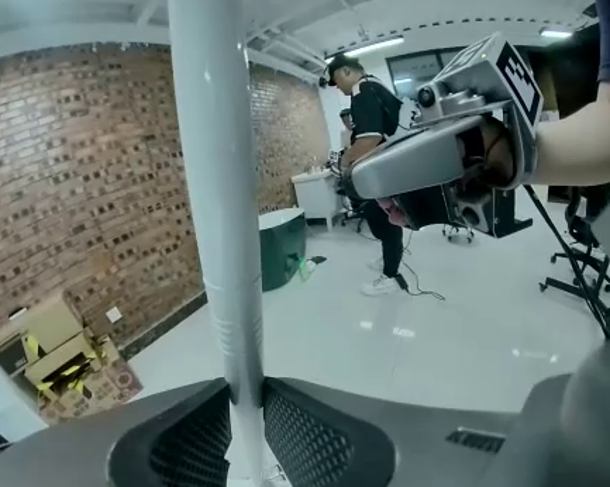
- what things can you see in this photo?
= there's a white pole, gripper jaws, a brick wall, cardboard boxes, a green container, a person in a cap, a desk and some wheeled chairs.
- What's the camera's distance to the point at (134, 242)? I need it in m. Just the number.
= 1.21
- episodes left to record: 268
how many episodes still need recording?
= 268 episodes
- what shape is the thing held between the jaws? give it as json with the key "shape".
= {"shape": "cylinder"}
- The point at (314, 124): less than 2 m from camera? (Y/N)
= N
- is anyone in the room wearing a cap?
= yes, someone standing in the back has a dark cap on.
